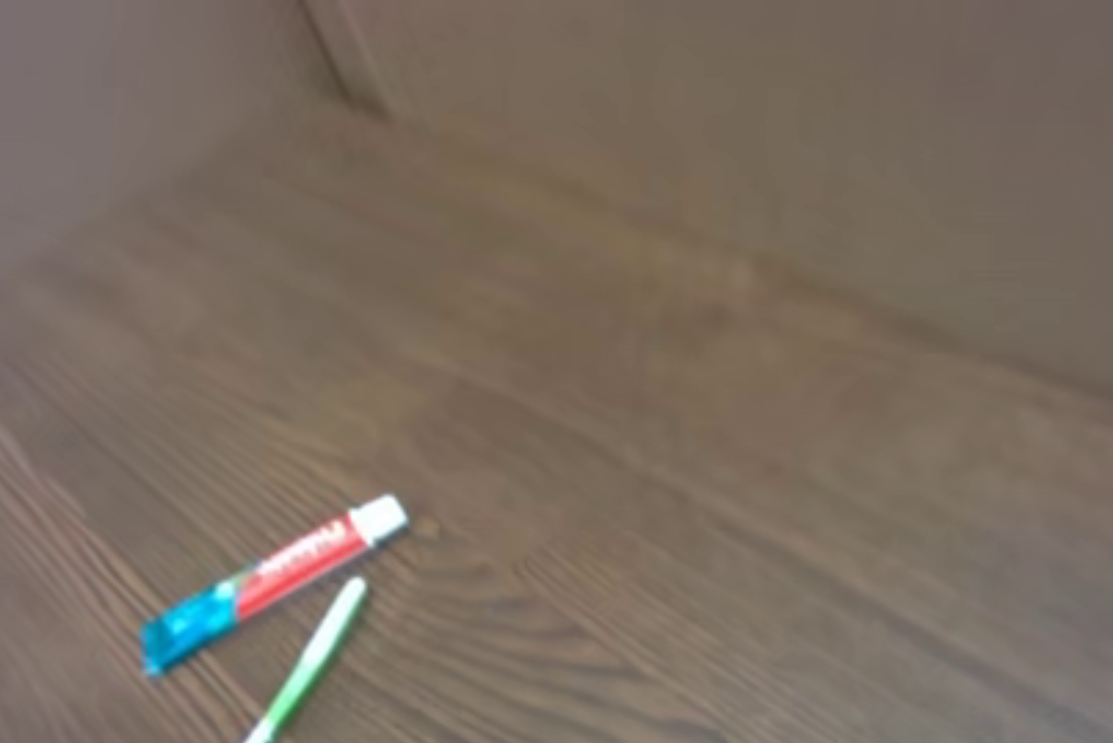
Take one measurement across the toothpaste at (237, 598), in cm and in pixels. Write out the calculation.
Real size ≈ 14.7 cm
Endpoints: (144, 654), (398, 504)
Size in pixels = √((398 - 144)² + (654 - 504)²) = 295 px
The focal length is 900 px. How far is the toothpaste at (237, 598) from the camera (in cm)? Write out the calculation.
Distance from the camera = focal length × real size / size in pixels = 900 × 14.7 / 295 = 44.8 cm
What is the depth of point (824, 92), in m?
0.427
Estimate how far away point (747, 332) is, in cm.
51.4
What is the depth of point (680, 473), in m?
0.462
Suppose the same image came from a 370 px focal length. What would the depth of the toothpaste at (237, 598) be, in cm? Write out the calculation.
Distance from the camera = focal length × real size / size in pixels = 370 × 14.7 / 295 = 18.4 cm
